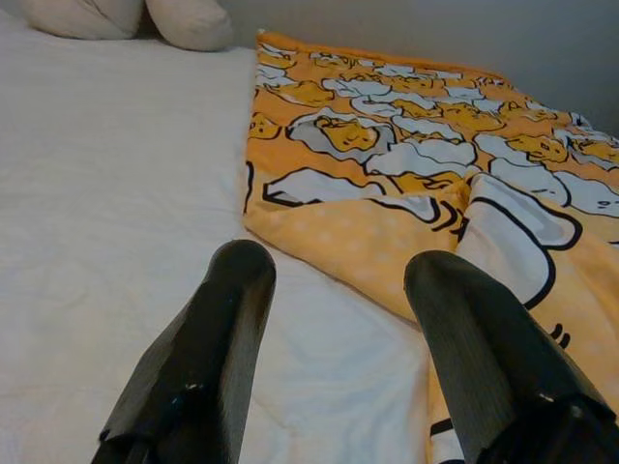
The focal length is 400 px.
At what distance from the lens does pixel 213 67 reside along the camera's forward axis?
33.79 inches

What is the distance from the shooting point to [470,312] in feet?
0.245

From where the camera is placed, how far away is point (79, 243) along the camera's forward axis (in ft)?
1.121

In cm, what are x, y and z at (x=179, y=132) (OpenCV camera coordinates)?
(-19.1, -14.3, 56.1)

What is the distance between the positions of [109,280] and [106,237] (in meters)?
0.060

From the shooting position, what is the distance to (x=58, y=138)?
0.495 meters

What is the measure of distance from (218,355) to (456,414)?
0.171 feet

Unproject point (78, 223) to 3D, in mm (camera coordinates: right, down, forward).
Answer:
(-217, -9, 363)

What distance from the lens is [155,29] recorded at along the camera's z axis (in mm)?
1003

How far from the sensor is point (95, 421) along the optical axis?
225 millimetres

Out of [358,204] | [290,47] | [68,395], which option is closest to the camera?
[68,395]

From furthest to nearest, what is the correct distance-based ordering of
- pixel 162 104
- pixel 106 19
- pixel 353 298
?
pixel 106 19 > pixel 162 104 > pixel 353 298

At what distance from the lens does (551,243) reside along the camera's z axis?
1.100ft

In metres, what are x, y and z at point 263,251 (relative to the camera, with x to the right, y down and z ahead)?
(-0.013, 0.005, 0.102)

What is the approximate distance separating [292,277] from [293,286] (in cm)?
1.1

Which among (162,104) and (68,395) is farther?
(162,104)

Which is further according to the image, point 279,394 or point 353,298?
point 353,298

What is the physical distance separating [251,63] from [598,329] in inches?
34.17

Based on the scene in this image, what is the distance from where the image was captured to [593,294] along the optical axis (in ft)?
0.990

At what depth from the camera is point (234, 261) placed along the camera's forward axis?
93mm

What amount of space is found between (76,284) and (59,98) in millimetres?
442

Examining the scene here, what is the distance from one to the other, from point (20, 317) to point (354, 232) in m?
0.260
